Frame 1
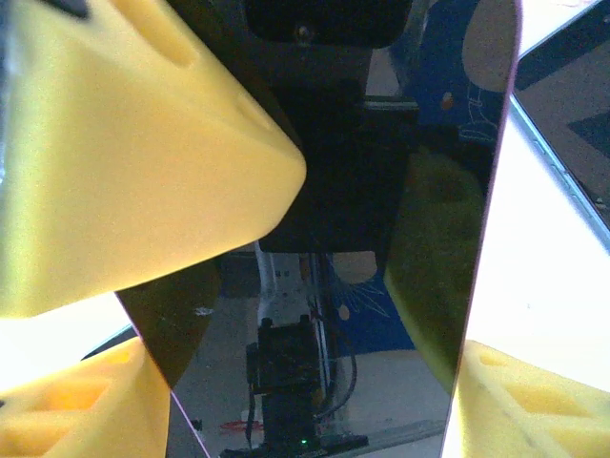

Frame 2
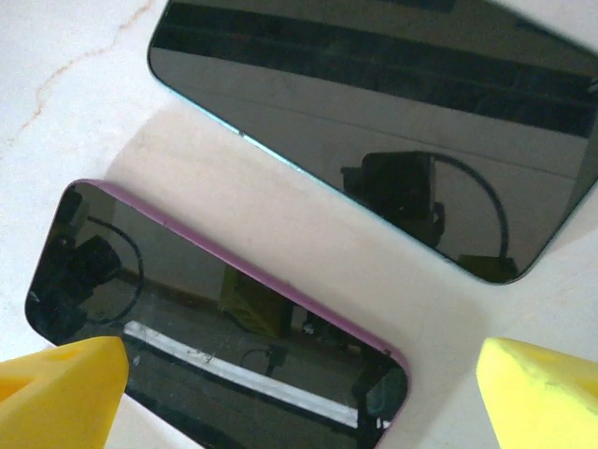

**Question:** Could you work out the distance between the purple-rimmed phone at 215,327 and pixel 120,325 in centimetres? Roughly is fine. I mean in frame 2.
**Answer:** about 4 cm

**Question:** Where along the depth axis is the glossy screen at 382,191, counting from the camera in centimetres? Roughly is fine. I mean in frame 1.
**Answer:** about 7 cm

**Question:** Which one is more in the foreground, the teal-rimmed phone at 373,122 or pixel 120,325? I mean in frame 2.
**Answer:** the teal-rimmed phone at 373,122

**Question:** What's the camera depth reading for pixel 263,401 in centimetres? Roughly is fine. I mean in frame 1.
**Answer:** about 10 cm

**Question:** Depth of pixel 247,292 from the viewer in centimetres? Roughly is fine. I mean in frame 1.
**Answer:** about 8 cm

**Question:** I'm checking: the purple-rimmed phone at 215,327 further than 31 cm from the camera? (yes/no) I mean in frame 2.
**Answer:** no

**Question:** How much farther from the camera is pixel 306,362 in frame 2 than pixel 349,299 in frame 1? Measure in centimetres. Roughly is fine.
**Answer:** 5 cm

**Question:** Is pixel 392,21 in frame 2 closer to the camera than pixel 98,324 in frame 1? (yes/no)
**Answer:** yes

